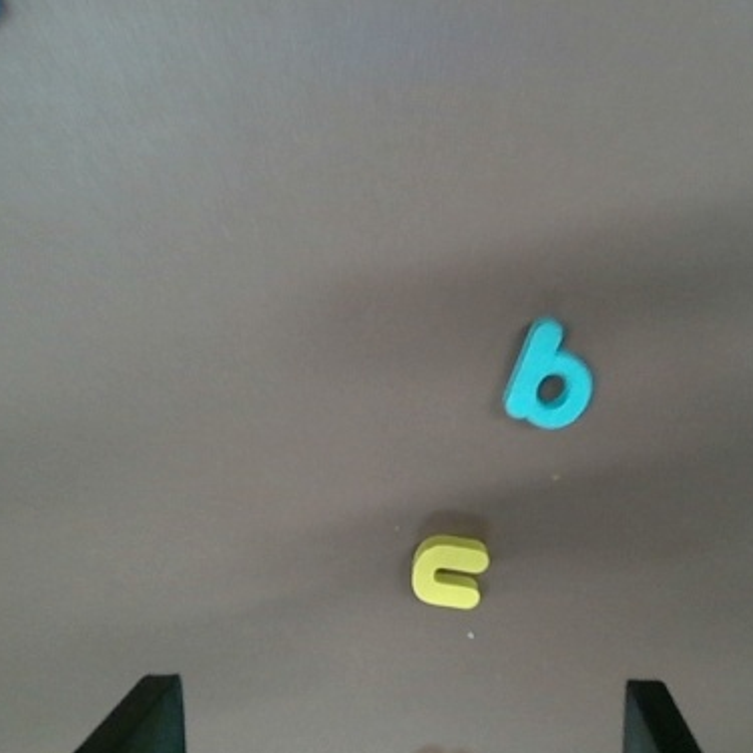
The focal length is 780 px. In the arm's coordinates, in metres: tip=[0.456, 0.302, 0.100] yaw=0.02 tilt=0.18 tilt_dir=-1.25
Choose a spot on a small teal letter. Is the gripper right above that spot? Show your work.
Small teal letter: at (545, 362)
Spot straight below the gripper: (409, 505)
Gap right in the image ≈ 0.044 m
Gap up in the image ≈ 0.050 m
Image right, in the arm's axes = (cos(yaw), sin(yaw)) = (cos(0.02), sin(0.02)) = (1.000, 0.020)
Image up, in the arm's axes = (-sin(yaw), cos(yaw)) = (-0.020, 1.000)
Move = gap right * image right + gap up * image up = 0.044 * (1.000, 0.020) + 0.050 * (-0.020, 1.000) = (0.043, 0.051) m
Target = tip + move = (0.456, 0.302) + (0.043, 0.051) = (0.499, 0.353) m
Length of the move = sqrt(0.043^2 + 0.051^2) = 0.067 m
Lined up (within 0.02 m)? 0.067 >= 0.02, so no
